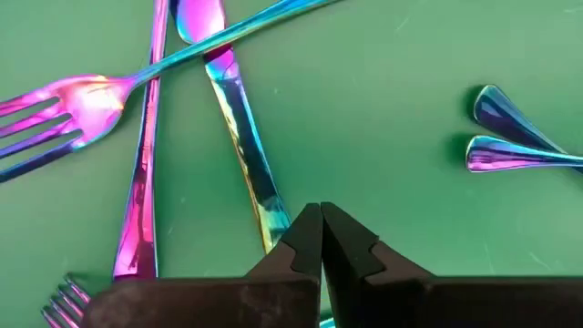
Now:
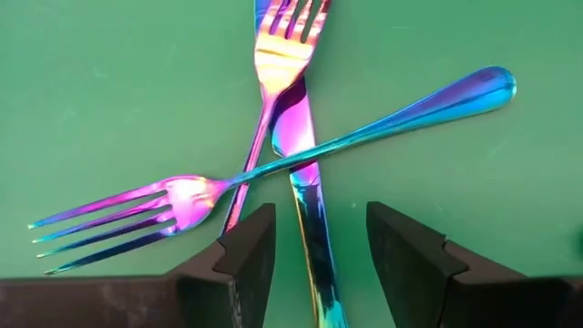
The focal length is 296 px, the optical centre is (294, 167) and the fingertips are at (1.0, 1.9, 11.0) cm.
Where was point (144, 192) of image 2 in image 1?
[30, 101]
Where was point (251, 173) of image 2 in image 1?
[160, 65]
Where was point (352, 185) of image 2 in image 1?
[272, 70]
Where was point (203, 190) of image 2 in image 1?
[106, 92]
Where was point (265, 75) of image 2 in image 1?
out of view
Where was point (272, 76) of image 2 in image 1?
out of view
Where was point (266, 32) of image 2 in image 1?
out of view
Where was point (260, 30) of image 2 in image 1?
out of view
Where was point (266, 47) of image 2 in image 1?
out of view
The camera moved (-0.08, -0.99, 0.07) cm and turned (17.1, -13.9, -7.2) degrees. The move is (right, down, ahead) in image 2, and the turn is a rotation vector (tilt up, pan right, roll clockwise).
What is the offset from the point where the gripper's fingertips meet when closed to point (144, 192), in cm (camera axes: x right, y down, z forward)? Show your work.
Same point in image 1: (30, 101)
Lens distortion: small
Corrected for the turn = (30, 101) rotated by (-17.1, 13.9, 7.2) degrees = (146, 171)
Parallax in y = 171 - 192 = -21 px
Pixels from centre = 171 - 167 = 4 px
Depth = (focal length × move down - pixels from centre × move ahead) / parallax = (296 × (-0.99) - 4 × 0.07) / (-21) = (-293.04 - 0.28) / (-21) = -293.32 / (-21) = 14.0 cm
Right of the camera = (x - centre x) × depth / focal length = (144 - 294) × 14.0 / 296 = -7.1 cm
Down from the camera = (y - centre y) × depth / focal length = (192 - 167) × 14.0 / 296 = 1.2 cm
From the fingertips = (right, down, depth) - fingertips = (-7.1, 1.2, 14.0) - (1.0, 1.9, 11.0) = (-8.1, -0.7, 3.0) cm
Is that point where the fingertips would close? no
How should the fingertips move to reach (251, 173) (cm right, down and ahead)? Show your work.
Same point in image 1: (160, 65)
Lens distortion: small
Corrected for the turn = (160, 65) rotated by (-17.1, 13.9, 7.2) degrees = (251, 151)
Parallax in y = 151 - 173 = -22 px
Pixels from centre = 151 - 167 = -16 px
Depth = (focal length × move down - pixels from centre × move ahead) / parallax = (296 × (-0.99) - (-16) × 0.07) / (-22) = (-293.04 - (-1.12)) / (-22) = -291.92 / (-22) = 13.3 cm
Right of the camera = (x - centre x) × depth / focal length = (251 - 294) × 13.3 / 296 = -1.9 cm
Down from the camera = (y - centre y) × depth / focal length = (173 - 167) × 13.3 / 296 = 0.3 cm
From the fingertips = (right, down, depth) - fingertips = (-1.9, 0.3, 13.3) - (1.0, 1.9, 11.0) = (-2.9, -1.6, 2.3) cm
Is that point where the fingertips would close? no
